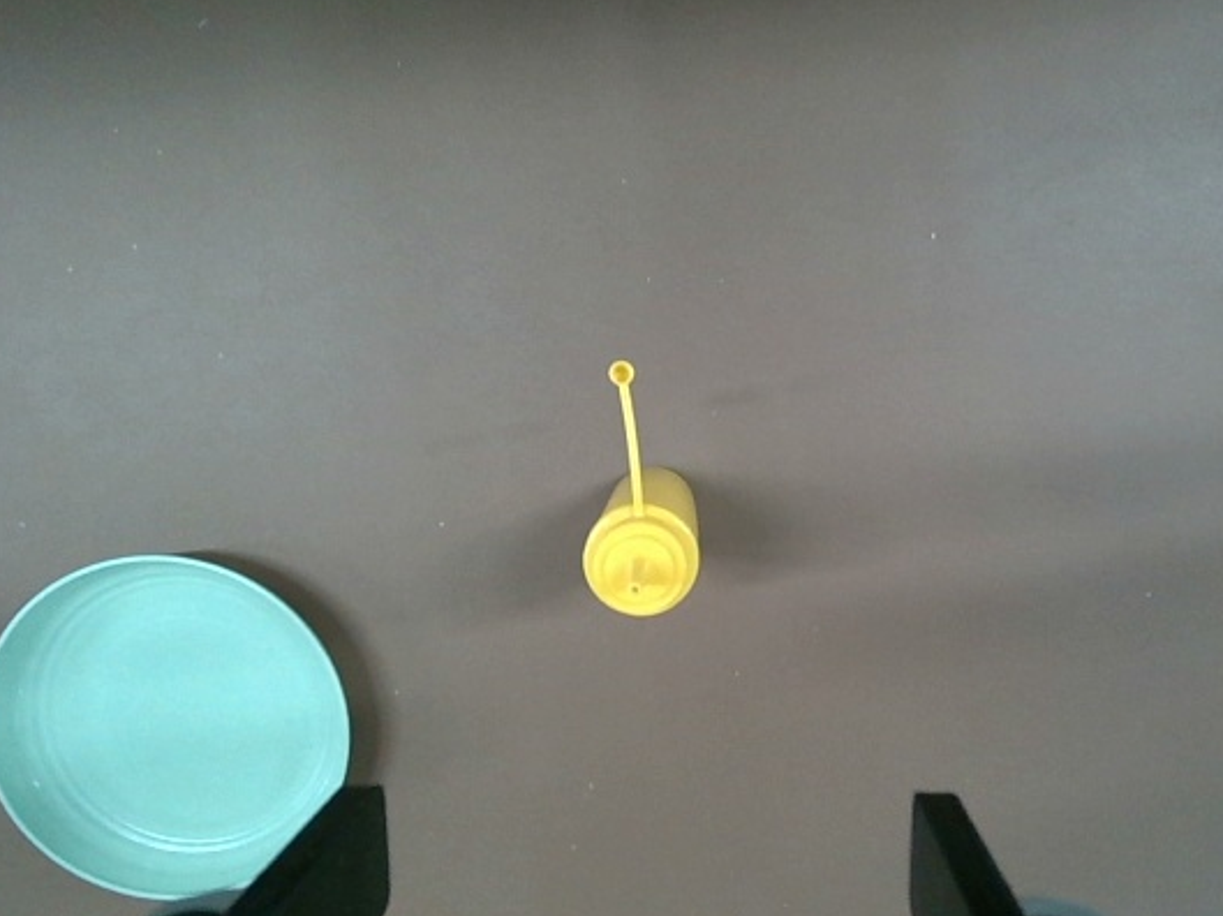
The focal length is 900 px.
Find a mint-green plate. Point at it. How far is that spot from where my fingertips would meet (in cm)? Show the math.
Where the fingertips would meet: pixel (656, 810), depth ≈ 16.4 cm
Mint-green plate: pixel (167, 725), depth ≈ 51.0 cm
Ahead = object depth − fingertip depth = 51.0 − 16.4 = 34.6 cm
Right of the fingertips ≈ -30.5 cm
Down from the fingertips ≈ 7.9 cm
Straight-line distance = √(ahead² + right² + down²) = √(34.6² + (-30.5)² + 7.9²) = 46.8 cm
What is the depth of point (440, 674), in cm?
51.8
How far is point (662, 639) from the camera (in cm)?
52.0
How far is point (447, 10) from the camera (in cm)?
47.2
